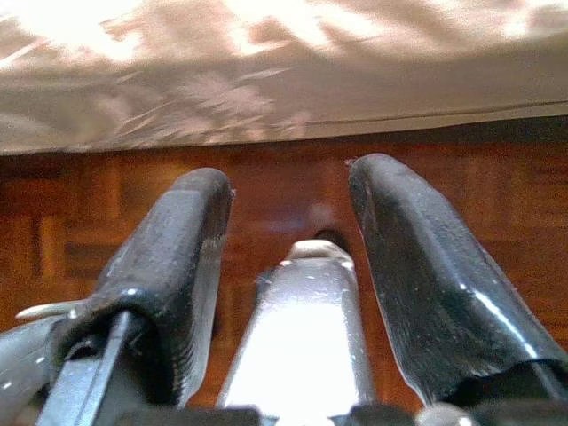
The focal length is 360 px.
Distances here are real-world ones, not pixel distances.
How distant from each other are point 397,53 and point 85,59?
275mm

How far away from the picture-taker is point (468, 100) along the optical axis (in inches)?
14.92

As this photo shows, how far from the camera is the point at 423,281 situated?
61 mm

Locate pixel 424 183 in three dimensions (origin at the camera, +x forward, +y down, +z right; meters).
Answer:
(0.074, -0.006, 0.030)

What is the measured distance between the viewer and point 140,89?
0.36m

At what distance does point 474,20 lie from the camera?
0.28 metres

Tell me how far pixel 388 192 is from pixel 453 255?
0.02 metres

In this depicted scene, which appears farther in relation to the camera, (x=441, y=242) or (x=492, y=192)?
(x=492, y=192)

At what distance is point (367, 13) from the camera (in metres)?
0.28

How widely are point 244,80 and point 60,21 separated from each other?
16.0 centimetres

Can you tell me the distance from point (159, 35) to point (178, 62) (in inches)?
1.09

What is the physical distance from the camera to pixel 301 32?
29.4 cm

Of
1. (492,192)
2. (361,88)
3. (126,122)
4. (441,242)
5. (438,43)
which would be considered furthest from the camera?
(492,192)

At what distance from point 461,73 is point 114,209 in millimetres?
686

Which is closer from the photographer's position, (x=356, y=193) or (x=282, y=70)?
(x=356, y=193)

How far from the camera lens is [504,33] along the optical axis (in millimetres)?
280

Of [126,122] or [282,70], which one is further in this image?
[126,122]

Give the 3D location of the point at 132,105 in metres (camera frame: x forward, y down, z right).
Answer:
(0.396, -0.119, -0.166)

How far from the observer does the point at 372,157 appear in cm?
9.1

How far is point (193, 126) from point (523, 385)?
444 millimetres

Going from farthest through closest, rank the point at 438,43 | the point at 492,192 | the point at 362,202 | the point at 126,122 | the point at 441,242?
the point at 492,192 → the point at 126,122 → the point at 438,43 → the point at 362,202 → the point at 441,242

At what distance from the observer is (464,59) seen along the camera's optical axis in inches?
12.01

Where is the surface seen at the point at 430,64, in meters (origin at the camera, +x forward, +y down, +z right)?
(0.311, -0.130, 0.134)
